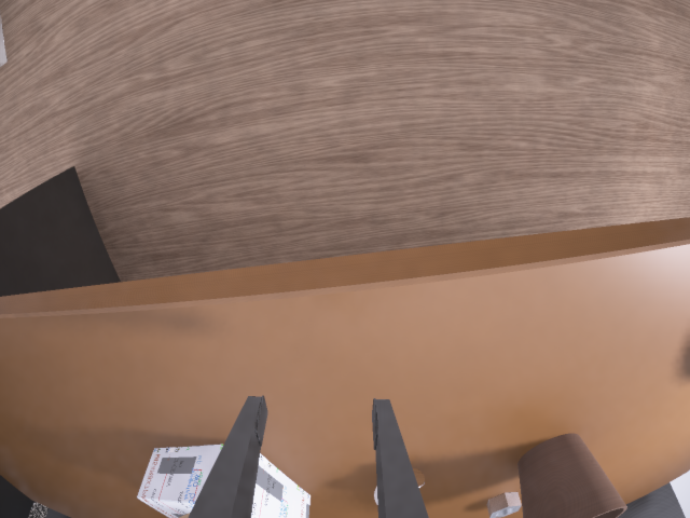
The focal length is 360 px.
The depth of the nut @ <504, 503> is 0.274 meters.
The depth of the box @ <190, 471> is 0.207 meters.
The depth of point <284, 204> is 1.019 meters.
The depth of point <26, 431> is 0.266 meters.
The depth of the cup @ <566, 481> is 0.188 meters.
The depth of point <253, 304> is 0.157 meters.
